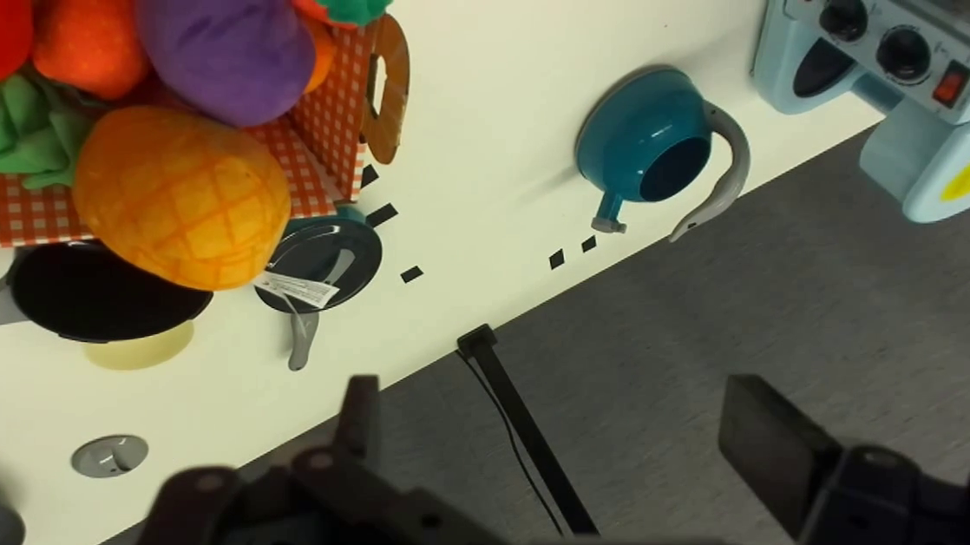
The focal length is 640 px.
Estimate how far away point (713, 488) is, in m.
1.002
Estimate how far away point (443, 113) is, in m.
0.508
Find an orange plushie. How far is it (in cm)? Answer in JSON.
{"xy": [181, 196], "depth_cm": 27.9}
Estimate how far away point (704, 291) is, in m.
1.116
